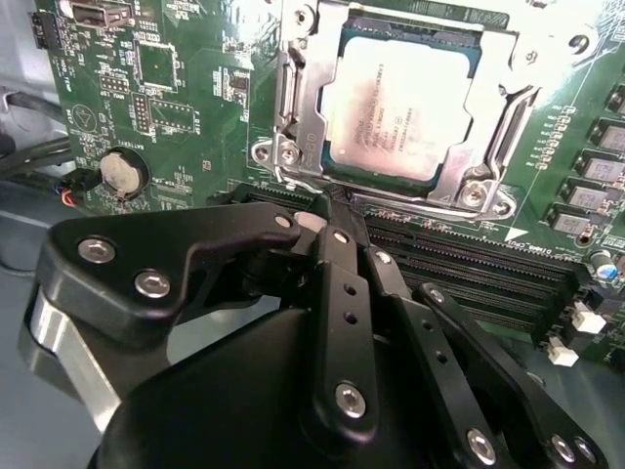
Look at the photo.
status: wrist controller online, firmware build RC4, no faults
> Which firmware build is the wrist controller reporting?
RC4
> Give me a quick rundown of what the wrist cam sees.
A black robotic hand with several riveted fingers is reaching over a green circuit board. The board has a processor in a metal frame, long black slots, a round battery and lots of small components. Some dark cables and a grey surface show at the left.
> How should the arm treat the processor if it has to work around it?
Keep the fingers off its top and don't knock it, and only lift it out after releasing the metal retention levers.
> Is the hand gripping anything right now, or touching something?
No object is clearly in its grip; the fingertips are at or just above the black slots below the processor, and contact is hard to confirm.
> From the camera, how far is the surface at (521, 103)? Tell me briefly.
Estimated at 11.9 centimeters.
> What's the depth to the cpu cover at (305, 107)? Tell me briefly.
I'd say 13.6 centimeters.
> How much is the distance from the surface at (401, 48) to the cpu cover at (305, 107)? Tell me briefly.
Around 3.7 centimeters.
